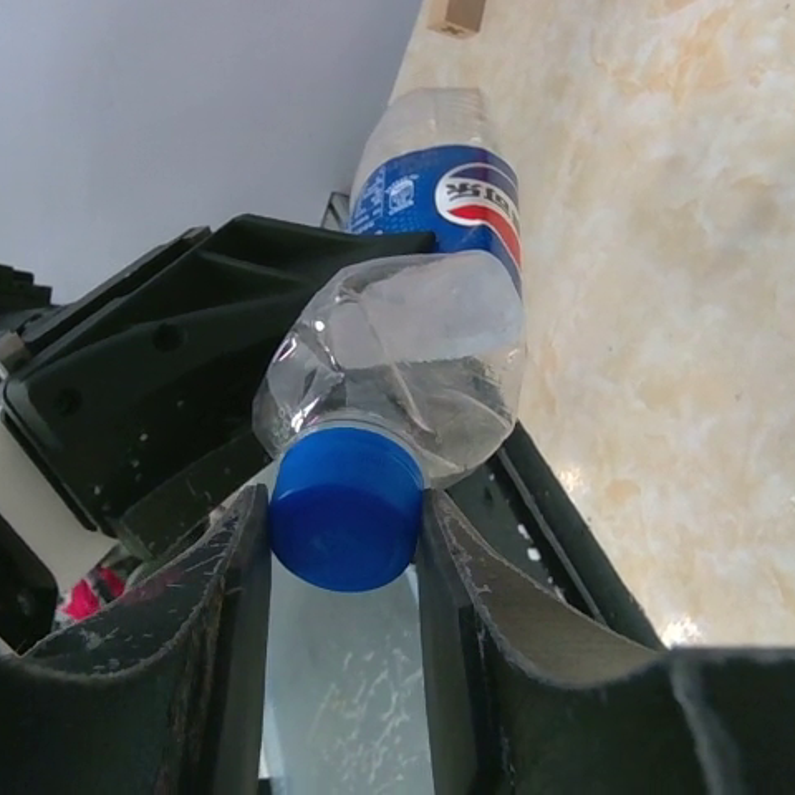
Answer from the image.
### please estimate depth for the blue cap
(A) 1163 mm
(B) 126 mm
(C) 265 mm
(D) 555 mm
B

